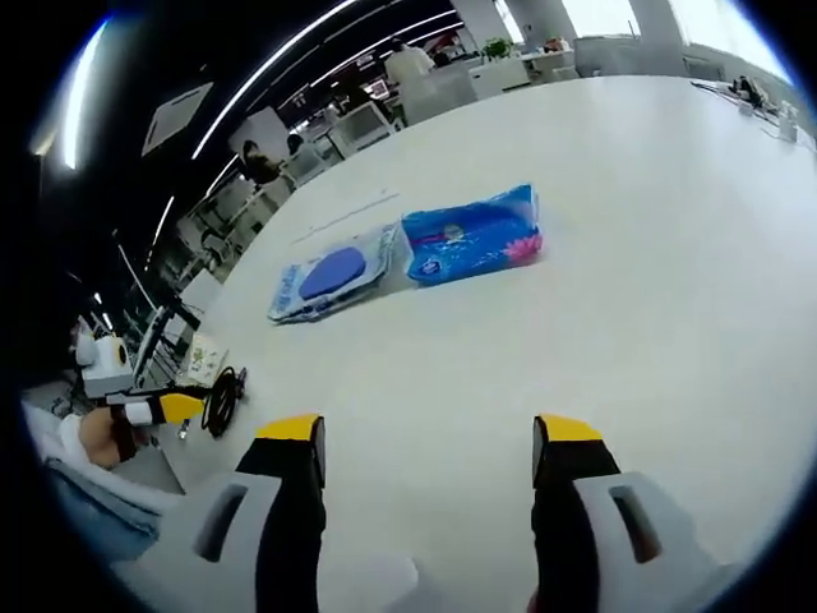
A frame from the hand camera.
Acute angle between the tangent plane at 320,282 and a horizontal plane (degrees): 3°
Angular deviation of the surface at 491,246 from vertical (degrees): 83°
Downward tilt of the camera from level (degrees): 41°
